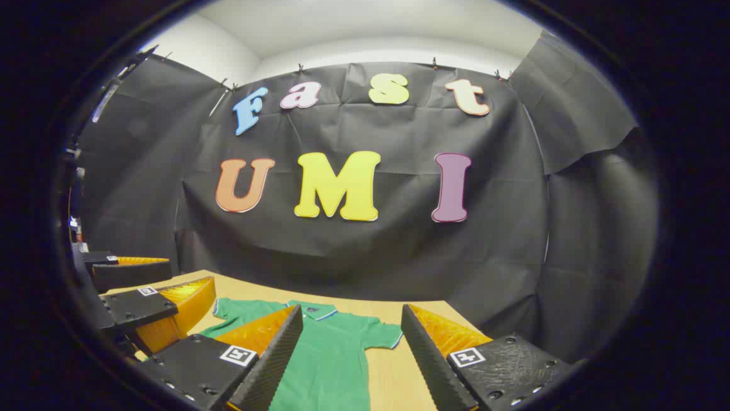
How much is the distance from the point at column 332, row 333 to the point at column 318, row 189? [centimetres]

60.8 cm.

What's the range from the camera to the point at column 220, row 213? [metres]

0.787 m.

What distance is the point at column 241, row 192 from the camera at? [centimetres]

81.9 cm.

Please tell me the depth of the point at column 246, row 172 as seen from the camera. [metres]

0.848 m.

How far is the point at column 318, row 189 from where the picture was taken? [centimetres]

80.9 cm.

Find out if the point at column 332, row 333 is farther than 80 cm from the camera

No.

